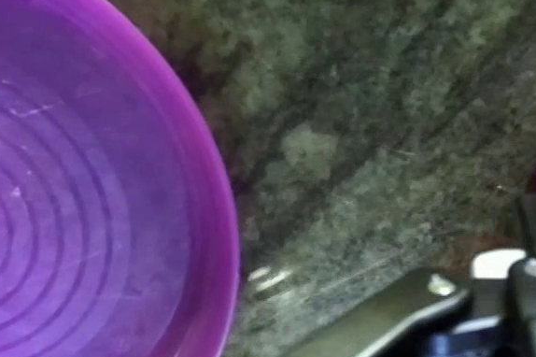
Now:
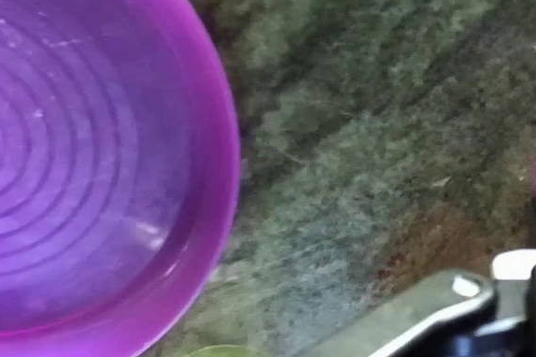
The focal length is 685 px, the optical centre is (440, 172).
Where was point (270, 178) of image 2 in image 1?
[281, 236]
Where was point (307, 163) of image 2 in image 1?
[321, 214]
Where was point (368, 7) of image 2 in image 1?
[372, 29]
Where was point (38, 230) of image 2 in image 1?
[34, 318]
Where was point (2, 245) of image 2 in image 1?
out of view
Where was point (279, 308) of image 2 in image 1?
out of view
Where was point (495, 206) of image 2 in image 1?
out of view
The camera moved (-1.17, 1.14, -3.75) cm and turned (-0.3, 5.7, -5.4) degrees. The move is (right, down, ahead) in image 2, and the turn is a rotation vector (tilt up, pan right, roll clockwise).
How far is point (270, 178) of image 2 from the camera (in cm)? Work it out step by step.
Same point in image 1: (281, 236)
Lens distortion: small
Corrected for the turn = (281, 236) rotated by (0.3, -5.7, 5.4) degrees = (202, 215)
Disparity in x = 202 - 270 = -68 px
Pixels from centre = 202 - 440 = -238 px
Depth = (focal length · move right - pixels from centre · move ahead) / disparity = (685 · (-1.17) - (-238) · (-3.75)) / (-68) = (-801.45 - 892.5) / (-68) = -1693.95 / (-68) = 24.9 cm
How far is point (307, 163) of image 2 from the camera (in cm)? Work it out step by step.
Same point in image 1: (321, 214)
Lens distortion: small
Corrected for the turn = (321, 214) rotated by (0.3, -5.7, 5.4) degrees = (246, 196)
Disparity in x = 246 - 307 = -61 px
Pixels from centre = 246 - 440 = -194 px
Depth = (focal length · move right - pixels from centre · move ahead) / disparity = (685 · (-1.17) - (-194) · (-3.75)) / (-61) = (-801.45 - 727.5) / (-61) = -1528.95 / (-61) = 25.1 cm
